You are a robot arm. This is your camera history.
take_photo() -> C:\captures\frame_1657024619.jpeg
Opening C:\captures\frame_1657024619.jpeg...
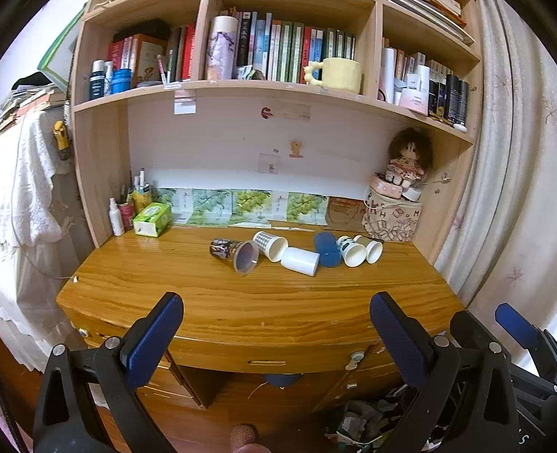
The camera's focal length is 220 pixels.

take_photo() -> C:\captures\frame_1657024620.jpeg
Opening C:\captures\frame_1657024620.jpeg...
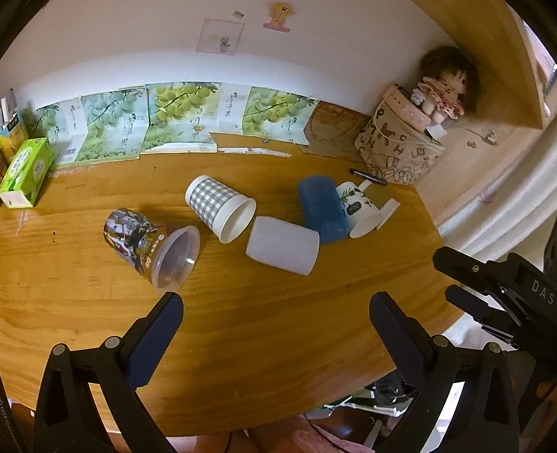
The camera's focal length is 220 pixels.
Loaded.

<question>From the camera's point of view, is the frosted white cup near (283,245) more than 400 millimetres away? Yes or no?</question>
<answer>No</answer>
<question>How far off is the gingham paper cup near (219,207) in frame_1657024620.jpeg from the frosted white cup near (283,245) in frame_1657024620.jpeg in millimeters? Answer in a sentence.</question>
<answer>Going straight from the frosted white cup near (283,245) in frame_1657024620.jpeg to the gingham paper cup near (219,207) in frame_1657024620.jpeg covers 93 millimetres.</answer>
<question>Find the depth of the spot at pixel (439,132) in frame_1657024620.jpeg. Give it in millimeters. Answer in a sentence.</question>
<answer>The image puts the spot at pixel (439,132) in frame_1657024620.jpeg at a depth of 428 millimetres.</answer>
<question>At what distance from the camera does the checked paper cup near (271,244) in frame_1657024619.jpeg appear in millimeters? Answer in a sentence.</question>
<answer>The z-distance from the camera to the checked paper cup near (271,244) in frame_1657024619.jpeg is 579 millimetres.</answer>
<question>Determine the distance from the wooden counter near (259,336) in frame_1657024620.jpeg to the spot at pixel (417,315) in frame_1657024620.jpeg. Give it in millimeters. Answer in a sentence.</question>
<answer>The wooden counter near (259,336) in frame_1657024620.jpeg and the spot at pixel (417,315) in frame_1657024620.jpeg sit about 313 millimetres from each other.</answer>
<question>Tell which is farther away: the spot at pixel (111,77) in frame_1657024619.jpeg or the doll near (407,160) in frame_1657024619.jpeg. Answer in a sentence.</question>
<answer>Given the spot at pixel (111,77) in frame_1657024619.jpeg and the doll near (407,160) in frame_1657024619.jpeg, the farther one from the lens is the doll near (407,160) in frame_1657024619.jpeg.</answer>
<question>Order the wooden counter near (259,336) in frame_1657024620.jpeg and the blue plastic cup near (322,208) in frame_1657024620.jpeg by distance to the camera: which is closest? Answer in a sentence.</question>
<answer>Between the wooden counter near (259,336) in frame_1657024620.jpeg and the blue plastic cup near (322,208) in frame_1657024620.jpeg, the lens is nearest to the wooden counter.</answer>
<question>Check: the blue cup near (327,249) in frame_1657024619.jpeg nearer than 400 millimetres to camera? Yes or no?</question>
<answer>No</answer>
